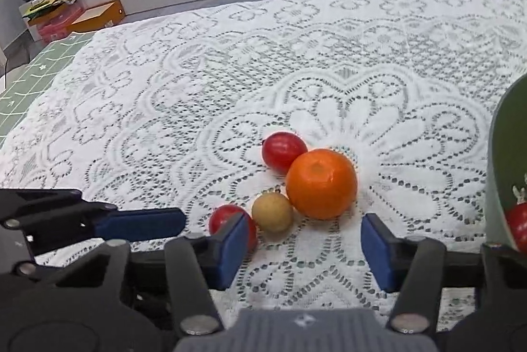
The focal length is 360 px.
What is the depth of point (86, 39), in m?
0.565
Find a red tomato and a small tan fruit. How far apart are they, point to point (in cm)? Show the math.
Red tomato: at (283, 147), depth ≈ 24.7 cm
Small tan fruit: at (272, 210), depth ≈ 21.1 cm
Gap in the image plane ≈ 3.7 cm
Depth gap = 24.7 − 21.1 = 3.6 cm
Distance = √(gap in the image plane² + depth gap²) = √(3.7² + 3.6²) = 5.2 cm
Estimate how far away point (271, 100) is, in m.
0.328
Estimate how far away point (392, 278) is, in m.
0.092
